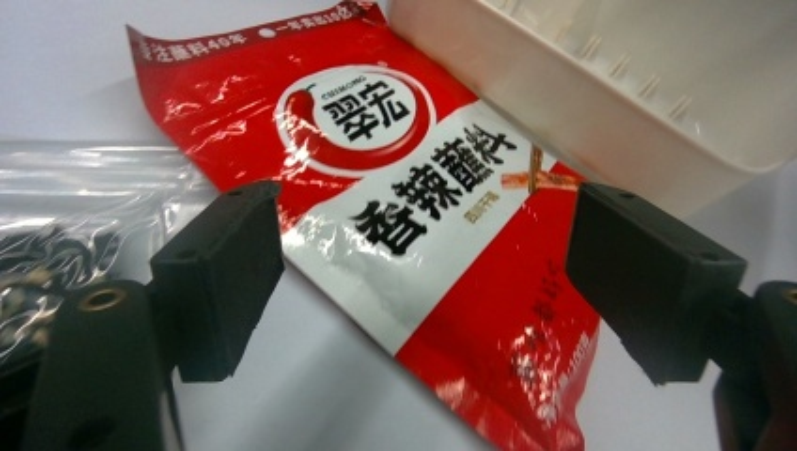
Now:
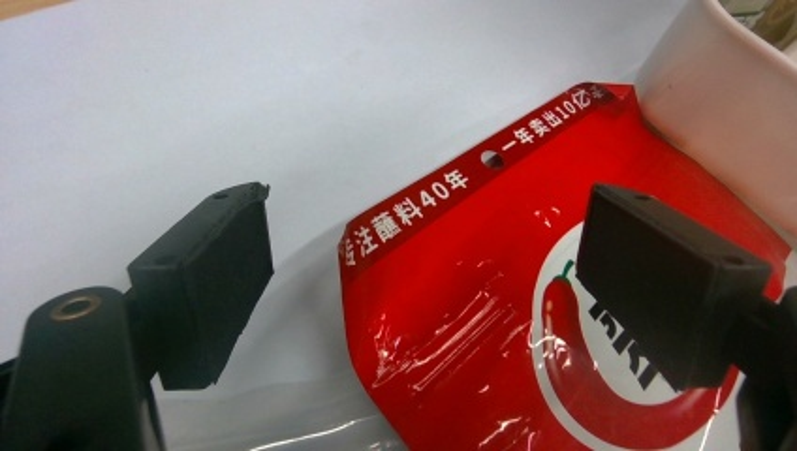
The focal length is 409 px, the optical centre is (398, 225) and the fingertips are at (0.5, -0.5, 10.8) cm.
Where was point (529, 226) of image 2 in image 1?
[287, 66]
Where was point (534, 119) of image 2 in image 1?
[306, 18]
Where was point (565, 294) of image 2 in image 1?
[306, 97]
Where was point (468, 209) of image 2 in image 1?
[245, 53]
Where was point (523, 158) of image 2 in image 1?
[291, 35]
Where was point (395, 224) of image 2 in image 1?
[187, 53]
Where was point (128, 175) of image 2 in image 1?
out of view
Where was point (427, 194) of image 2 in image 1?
[213, 42]
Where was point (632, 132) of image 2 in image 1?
[379, 33]
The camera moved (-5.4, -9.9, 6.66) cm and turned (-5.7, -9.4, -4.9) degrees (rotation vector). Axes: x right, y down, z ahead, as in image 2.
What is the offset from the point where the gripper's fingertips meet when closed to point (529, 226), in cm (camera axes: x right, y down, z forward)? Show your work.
Match in image 1: (287, 66)
Lens distortion: small
Without the rotation = (287, 66) rotated by (5.7, 9.4, 4.9) degrees = (369, 16)
Disparity in y = 16 - 226 = -210 px
Pixels from centre = 16 - 225 = -209 px
Depth = (focal length × move down - pixels from centre × move ahead) / disparity = (409 × (-9.9) - (-209) × 6.66) / (-210) = (-4049.1 - (-1391.94)) / (-210) = -2657.16 / (-210) = 12.7 cm
Right of the camera = (x - centre x) × depth / focal length = (529 - 398) × 12.7 / 409 = 4.1 cm
Down from the camera = (y - centre y) × depth / focal length = (226 - 225) × 12.7 / 409 = 0.0 cm
From the fingertips = (right, down, depth) - fingertips = (4.1, 0.0, 12.7) - (0.5, -0.5, 10.8) = (3.6, 0.5, 1.9) cm
Between the fingers? no
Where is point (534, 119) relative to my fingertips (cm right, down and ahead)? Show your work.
Match in image 1: (306, 18)
Lens distortion: small
Without the rotation = (306, 18) rotated by (5.7, 9.4, 4.9) degrees = (392, -36)
Disparity in y = -36 - 119 = -155 px
Pixels from centre = -36 - 225 = -261 px
Depth = (focal length × move down - pixels from centre × move ahead) / disparity = (409 × (-9.9) - (-261) × 6.66) / (-155) = (-4049.1 - (-1738.26)) / (-155) = -2310.84 / (-155) = 14.9 cm
Right of the camera = (x - centre x) × depth / focal length = (534 - 398) × 14.9 / 409 = 5.0 cm
Down from the camera = (y - centre y) × depth / focal length = (119 - 225) × 14.9 / 409 = -3.9 cm
From the fingertips = (right, down, depth) - fingertips = (5.0, -3.9, 14.9) - (0.5, -0.5, 10.8) = (4.5, -3.4, 4.1) cm
Between the fingers? no
